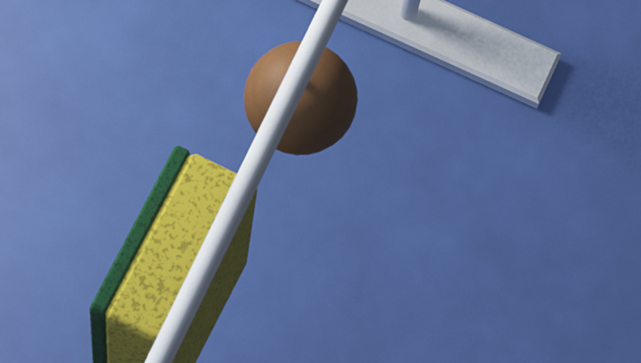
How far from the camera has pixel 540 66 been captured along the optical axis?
1468 millimetres

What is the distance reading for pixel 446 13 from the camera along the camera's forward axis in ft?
4.834

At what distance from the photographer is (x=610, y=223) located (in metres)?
1.460

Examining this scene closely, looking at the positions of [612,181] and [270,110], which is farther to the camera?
[612,181]

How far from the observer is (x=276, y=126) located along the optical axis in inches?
40.63

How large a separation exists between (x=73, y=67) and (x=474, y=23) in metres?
0.206

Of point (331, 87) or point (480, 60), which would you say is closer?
point (331, 87)

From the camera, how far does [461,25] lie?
4.830 feet

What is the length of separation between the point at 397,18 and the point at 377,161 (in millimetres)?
75

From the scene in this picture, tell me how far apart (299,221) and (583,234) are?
0.473ft

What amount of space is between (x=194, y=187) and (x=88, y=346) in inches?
15.73

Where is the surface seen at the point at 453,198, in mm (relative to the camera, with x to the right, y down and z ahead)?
(68, 9, 1458)

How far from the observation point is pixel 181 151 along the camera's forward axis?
1.044 metres

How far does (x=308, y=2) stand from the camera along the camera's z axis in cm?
147.7

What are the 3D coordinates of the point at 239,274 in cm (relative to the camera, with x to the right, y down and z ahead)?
(-3.2, 3.7, 113.3)

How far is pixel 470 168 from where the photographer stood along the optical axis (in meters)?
1.464
